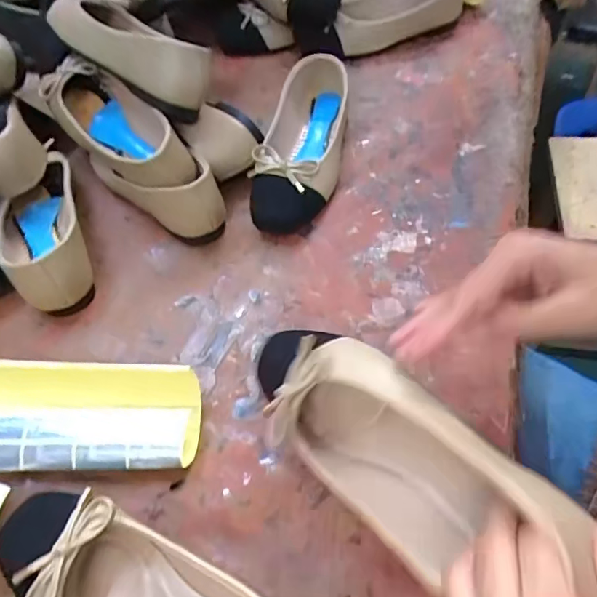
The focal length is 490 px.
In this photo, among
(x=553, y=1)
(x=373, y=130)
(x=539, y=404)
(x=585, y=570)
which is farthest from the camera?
(x=553, y=1)

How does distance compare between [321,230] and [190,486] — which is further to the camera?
[321,230]

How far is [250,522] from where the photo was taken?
0.354 meters

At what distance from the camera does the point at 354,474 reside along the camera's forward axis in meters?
0.306

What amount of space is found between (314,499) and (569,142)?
2.448 ft

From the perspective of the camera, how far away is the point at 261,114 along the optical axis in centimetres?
70.9

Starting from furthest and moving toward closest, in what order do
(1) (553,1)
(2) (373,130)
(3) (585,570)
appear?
(1) (553,1) → (2) (373,130) → (3) (585,570)

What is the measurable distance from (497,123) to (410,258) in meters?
0.223

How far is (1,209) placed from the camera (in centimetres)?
51.6

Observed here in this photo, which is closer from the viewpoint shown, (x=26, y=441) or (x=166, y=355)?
(x=26, y=441)

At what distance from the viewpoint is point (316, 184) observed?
49.5 cm

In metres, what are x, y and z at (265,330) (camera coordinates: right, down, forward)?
(-0.029, 0.029, 0.444)

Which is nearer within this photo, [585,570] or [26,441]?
[585,570]

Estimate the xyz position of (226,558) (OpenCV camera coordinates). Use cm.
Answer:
(-5.0, 18.1, 34.3)

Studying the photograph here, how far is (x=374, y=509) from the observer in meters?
0.282

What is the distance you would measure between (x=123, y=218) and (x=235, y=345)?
0.676ft

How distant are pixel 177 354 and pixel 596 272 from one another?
12.99 inches

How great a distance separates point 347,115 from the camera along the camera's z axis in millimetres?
611

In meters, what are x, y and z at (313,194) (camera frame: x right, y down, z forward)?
(0.015, -0.105, 0.496)

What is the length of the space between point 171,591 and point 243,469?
9.0 centimetres

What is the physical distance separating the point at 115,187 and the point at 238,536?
0.371 m

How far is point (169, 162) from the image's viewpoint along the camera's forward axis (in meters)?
0.468

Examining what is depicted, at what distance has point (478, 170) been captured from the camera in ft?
1.745
